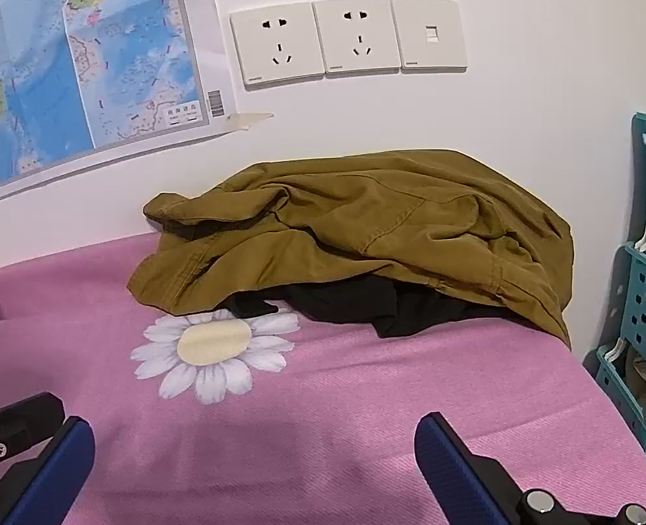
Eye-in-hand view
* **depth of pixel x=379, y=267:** 28.5cm.
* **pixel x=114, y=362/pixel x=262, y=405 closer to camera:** Pixel x=262, y=405.
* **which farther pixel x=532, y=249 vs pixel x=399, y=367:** Pixel x=532, y=249.
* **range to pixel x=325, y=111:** 37.8cm.
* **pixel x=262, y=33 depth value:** 33.8cm.
